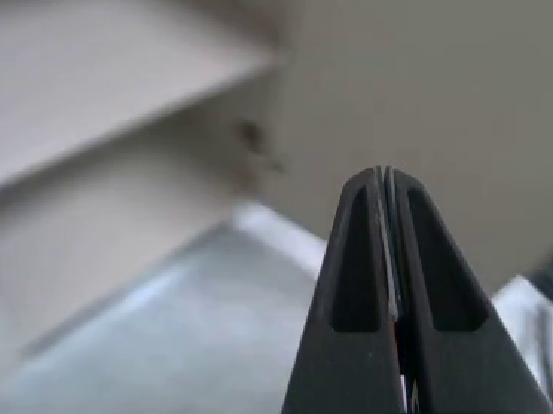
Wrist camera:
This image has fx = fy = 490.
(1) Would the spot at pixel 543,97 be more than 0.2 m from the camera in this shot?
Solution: yes
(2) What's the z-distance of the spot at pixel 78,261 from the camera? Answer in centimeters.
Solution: The spot at pixel 78,261 sits about 69.7 cm away.
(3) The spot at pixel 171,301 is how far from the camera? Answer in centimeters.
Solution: 81.2 cm, roughly.
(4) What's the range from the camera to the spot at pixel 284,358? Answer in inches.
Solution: 31.4 in or so.
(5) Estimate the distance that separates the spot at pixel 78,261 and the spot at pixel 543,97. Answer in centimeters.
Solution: That's roughly 61.0 cm.
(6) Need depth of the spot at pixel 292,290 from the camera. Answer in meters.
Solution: About 0.868 m from the camera.
